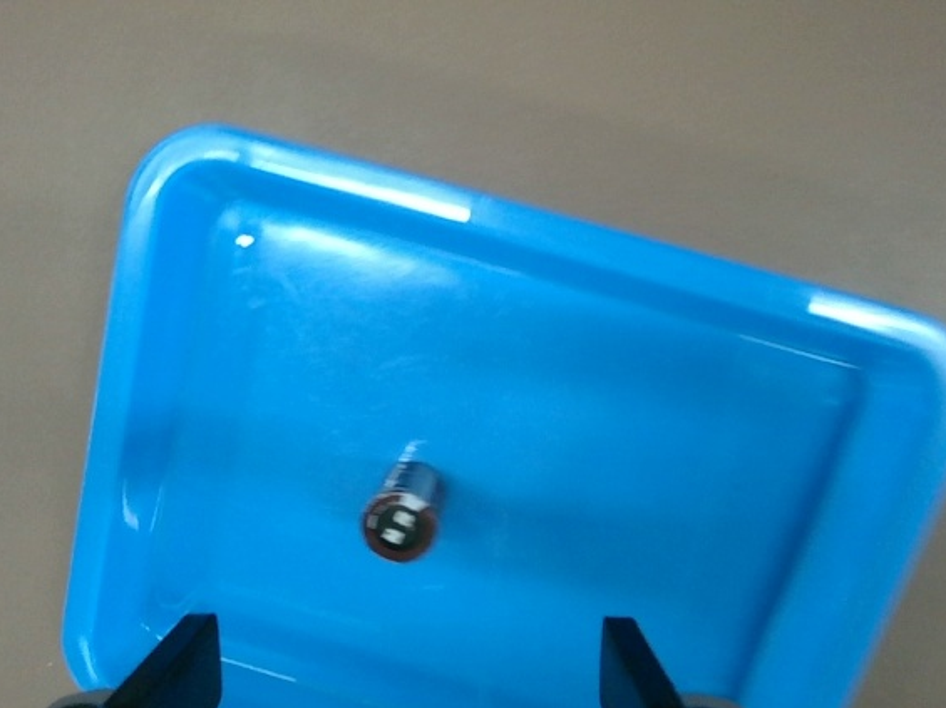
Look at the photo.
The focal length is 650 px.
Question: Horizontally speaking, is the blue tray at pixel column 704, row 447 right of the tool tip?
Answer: Yes.

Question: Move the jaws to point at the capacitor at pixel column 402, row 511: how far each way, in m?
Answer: 0.008 m left, then 0.015 m up.

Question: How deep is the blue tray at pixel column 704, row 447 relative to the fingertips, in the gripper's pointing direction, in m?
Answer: 0.120 m.

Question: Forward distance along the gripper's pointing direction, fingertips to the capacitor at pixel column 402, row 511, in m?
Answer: 0.089 m.

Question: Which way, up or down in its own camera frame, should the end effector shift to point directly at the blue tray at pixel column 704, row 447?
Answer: Up.

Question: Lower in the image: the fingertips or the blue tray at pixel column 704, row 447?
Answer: The fingertips.

